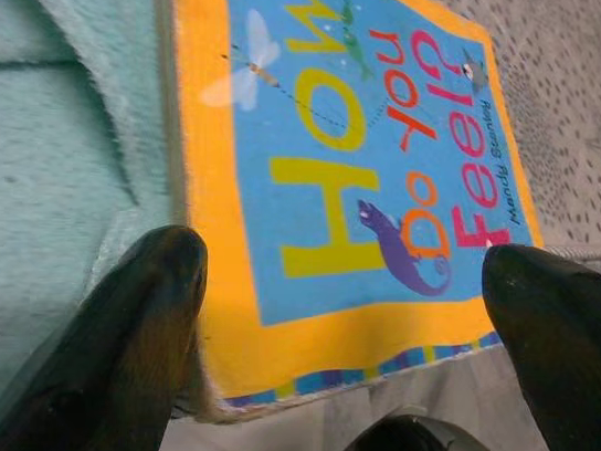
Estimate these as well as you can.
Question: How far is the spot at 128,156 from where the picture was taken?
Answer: 10.6 centimeters.

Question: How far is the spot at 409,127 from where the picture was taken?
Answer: 16.3 centimeters.

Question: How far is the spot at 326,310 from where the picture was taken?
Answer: 12.1 centimeters.

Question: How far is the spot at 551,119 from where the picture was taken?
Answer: 32.7 centimeters.

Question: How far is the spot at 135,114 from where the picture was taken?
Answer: 10.7 centimeters.

